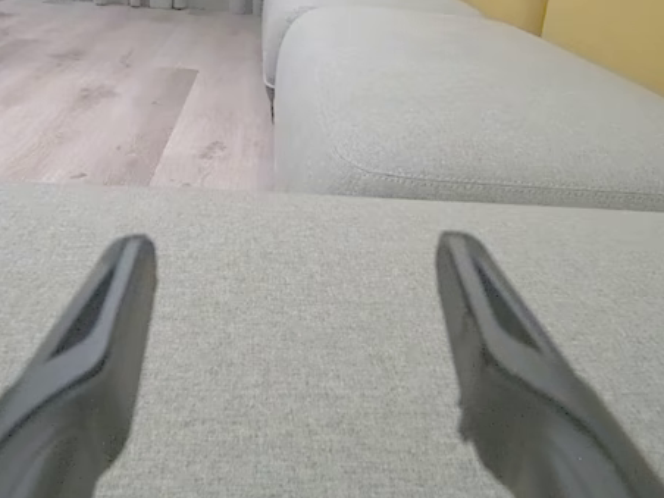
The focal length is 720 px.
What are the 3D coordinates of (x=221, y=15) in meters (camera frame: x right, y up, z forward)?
(-0.558, 1.179, 3.511)

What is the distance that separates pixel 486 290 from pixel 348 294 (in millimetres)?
267

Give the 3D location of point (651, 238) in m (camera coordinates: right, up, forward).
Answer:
(0.206, 0.007, 0.473)

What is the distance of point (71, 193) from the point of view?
0.463 meters

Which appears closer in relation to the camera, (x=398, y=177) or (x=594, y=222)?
(x=594, y=222)

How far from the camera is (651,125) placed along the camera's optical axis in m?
0.839

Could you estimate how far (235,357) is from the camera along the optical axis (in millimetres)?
304

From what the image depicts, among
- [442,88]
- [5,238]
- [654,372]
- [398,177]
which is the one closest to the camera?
[654,372]

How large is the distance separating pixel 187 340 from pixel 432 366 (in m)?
0.106

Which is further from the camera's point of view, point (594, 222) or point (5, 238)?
point (594, 222)

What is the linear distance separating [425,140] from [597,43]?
847mm

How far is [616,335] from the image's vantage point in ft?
1.146

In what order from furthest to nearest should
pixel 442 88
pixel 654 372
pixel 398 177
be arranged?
pixel 442 88 > pixel 398 177 > pixel 654 372

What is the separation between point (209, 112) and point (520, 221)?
5.177 ft

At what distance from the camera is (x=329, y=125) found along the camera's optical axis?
0.805 m

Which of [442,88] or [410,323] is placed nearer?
[410,323]

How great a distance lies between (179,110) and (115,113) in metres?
0.177

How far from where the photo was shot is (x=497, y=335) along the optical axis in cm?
8.5

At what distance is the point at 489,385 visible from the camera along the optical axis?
8.3 cm

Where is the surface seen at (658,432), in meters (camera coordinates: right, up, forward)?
(0.128, -0.072, 0.292)

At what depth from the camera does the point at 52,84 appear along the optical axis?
6.658 feet

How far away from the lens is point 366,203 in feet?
1.638

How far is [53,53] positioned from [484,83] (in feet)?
6.294
